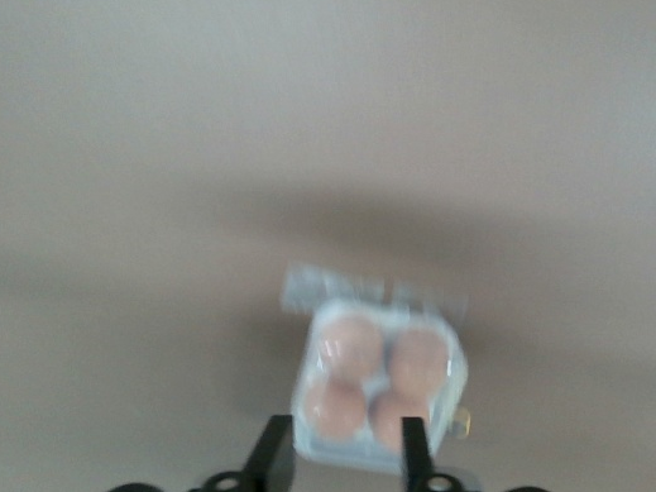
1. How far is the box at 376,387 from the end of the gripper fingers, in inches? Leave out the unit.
6.7
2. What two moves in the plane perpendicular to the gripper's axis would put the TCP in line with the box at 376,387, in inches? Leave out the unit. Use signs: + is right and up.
0.4, -1.5
